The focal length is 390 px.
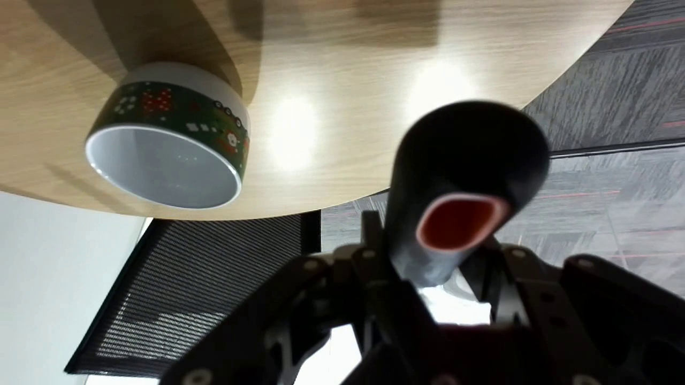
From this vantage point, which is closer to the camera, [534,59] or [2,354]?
[534,59]

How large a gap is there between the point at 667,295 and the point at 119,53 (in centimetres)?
38.7

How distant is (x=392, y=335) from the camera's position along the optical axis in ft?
0.278

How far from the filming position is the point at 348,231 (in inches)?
97.39

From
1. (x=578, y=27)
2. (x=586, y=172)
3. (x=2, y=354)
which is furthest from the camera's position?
(x=586, y=172)

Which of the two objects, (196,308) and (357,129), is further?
(196,308)

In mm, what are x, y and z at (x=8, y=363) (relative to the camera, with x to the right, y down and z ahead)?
(-972, 490, 1134)

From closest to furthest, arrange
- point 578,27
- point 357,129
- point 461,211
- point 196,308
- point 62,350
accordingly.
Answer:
point 461,211 < point 578,27 < point 357,129 < point 196,308 < point 62,350

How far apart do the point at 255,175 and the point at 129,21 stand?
0.707 feet

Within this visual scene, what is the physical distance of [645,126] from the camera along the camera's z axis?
4.823ft

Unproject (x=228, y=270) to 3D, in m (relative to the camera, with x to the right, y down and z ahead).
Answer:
(-0.226, 0.149, 0.762)

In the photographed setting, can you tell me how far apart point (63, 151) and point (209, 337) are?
48.7 cm

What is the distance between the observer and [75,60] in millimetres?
343

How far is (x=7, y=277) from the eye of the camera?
3.894 ft

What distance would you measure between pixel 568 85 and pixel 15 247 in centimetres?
185.7

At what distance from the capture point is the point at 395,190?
0.103 meters

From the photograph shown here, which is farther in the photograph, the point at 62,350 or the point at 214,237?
the point at 62,350

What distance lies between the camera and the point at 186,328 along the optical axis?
0.715 metres

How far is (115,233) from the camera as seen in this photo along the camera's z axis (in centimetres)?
168.7

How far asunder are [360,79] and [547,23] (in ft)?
0.476

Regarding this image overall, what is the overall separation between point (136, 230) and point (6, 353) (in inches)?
29.24

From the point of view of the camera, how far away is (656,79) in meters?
1.276

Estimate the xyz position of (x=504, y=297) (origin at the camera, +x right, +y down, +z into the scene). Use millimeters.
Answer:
(48, 31, 119)
